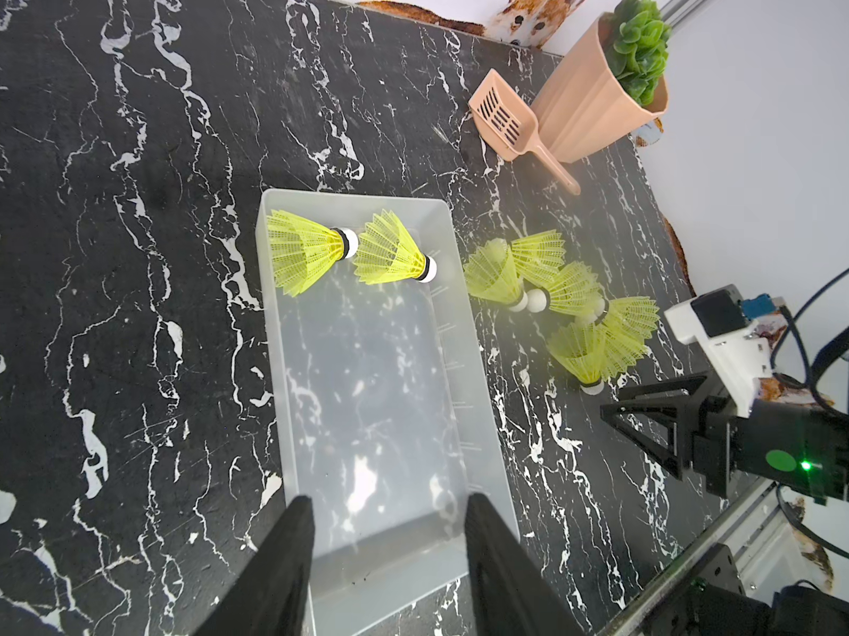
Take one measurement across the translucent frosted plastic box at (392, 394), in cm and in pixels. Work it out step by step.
Actual size ~ 17.6 cm
Edges: (277, 419), (484, 376)
Size in the image = sqrt((484 - 277)**2 + (419 - 376)**2) = 211 px
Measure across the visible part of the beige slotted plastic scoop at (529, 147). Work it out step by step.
Actual size ~ 18.5 cm
Edges: (476, 90), (572, 193)
Size in the image = sqrt((572 - 476)**2 + (193 - 90)**2) = 141 px
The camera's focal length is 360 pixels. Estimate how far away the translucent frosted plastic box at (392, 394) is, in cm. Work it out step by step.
Distance from the camera = focal length * actual size / size in the image = 360 * 17.6 / 211 = 30.0 cm
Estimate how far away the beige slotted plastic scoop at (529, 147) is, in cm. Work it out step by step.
Distance from the camera = focal length * actual size / size in the image = 360 * 18.5 / 141 = 47.2 cm
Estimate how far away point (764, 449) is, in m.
0.27
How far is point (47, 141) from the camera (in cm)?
26.1
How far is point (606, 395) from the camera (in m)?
0.46
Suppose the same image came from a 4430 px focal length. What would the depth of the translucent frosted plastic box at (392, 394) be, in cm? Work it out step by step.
Distance from the camera = focal length * actual size / size in the image = 4430 * 17.6 / 211 = 369.5 cm
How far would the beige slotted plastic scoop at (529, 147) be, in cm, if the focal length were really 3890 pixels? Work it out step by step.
Distance from the camera = focal length * actual size / size in the image = 3890 * 18.5 / 141 = 510.4 cm
